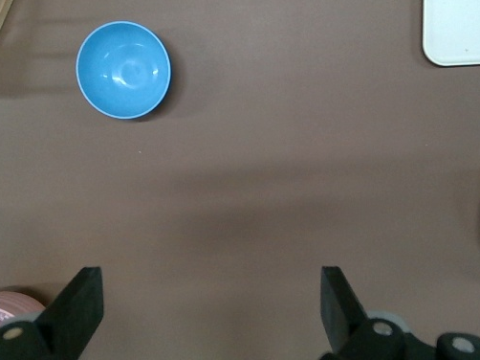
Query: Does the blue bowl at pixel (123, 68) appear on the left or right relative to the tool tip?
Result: left
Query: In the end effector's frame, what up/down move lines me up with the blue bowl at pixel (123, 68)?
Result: 12.6 cm up
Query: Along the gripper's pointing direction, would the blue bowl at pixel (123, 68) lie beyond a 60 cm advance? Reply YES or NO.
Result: NO
